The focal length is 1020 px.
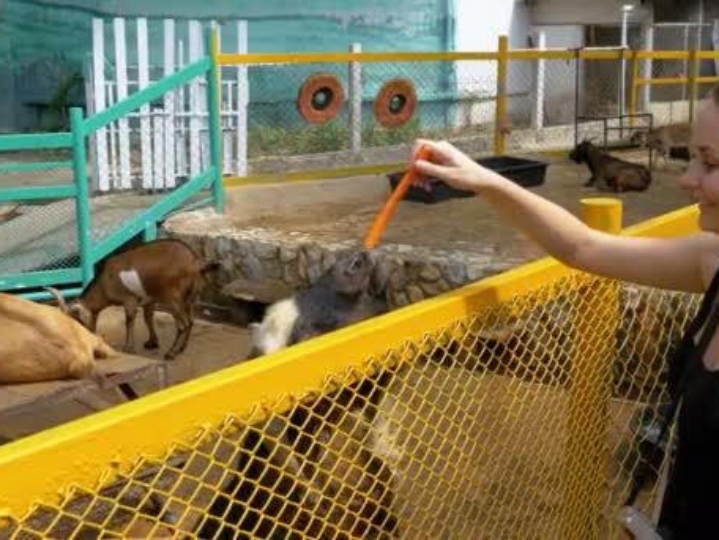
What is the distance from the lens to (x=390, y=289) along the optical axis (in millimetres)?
6766

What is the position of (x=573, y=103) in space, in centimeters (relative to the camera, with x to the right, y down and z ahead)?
(338, -263, 1598)

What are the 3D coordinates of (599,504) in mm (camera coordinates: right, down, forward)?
(590, 574, 2475)

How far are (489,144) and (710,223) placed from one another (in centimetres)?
1171

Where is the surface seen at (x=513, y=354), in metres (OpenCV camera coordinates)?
(0.33, 0.18, 2.17)

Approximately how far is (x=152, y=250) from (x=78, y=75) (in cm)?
692

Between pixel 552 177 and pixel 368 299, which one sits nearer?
pixel 368 299

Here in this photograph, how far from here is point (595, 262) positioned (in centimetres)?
195

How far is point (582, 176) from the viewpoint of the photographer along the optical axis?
10.7m

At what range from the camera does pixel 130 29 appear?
41.4ft

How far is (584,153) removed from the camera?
10481 mm

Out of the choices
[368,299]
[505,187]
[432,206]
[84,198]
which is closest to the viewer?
[505,187]

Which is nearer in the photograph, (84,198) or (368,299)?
(368,299)

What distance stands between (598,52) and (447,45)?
383 cm

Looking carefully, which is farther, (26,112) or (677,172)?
(26,112)

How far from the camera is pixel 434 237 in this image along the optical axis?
7488mm

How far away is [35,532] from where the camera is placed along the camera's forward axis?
1.22m

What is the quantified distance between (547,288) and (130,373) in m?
2.51

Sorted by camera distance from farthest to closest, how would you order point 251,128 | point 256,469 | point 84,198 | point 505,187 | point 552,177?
point 251,128 → point 552,177 → point 84,198 → point 256,469 → point 505,187

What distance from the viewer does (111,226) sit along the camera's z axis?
8.19 meters

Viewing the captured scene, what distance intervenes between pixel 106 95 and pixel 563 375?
8.15 meters

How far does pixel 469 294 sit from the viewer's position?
1.92 metres

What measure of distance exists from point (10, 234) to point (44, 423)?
3.45m
